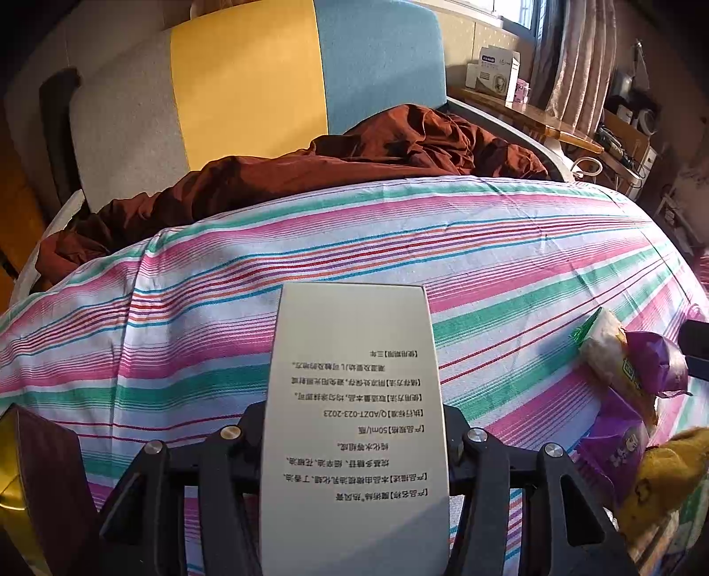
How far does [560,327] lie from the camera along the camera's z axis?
5.75 inches

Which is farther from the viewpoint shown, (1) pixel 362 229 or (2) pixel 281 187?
(2) pixel 281 187

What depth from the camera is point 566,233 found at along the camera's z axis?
0.689 feet

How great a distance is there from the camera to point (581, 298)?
161 mm

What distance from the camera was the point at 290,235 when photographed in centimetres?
18.7

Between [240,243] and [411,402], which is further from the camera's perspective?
[240,243]

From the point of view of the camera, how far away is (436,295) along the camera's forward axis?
0.158 metres

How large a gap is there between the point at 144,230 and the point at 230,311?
18.6cm

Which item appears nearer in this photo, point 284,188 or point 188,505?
point 188,505

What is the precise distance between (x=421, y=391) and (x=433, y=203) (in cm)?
18.6

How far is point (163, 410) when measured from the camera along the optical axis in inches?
4.54

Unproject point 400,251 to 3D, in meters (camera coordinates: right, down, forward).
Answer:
(0.033, -0.040, 0.180)

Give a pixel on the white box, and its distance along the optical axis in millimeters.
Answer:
(355, 426), 71 millimeters

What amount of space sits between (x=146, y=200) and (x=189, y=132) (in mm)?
410

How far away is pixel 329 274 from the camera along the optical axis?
16.6 centimetres

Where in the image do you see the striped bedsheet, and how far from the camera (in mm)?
[488,248], 185 mm

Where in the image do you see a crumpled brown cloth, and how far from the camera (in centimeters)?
(399, 146), 32.5 centimeters

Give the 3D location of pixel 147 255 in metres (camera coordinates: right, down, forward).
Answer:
(-0.172, -0.046, 0.177)

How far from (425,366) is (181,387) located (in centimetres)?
12.4

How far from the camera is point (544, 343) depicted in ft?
0.455
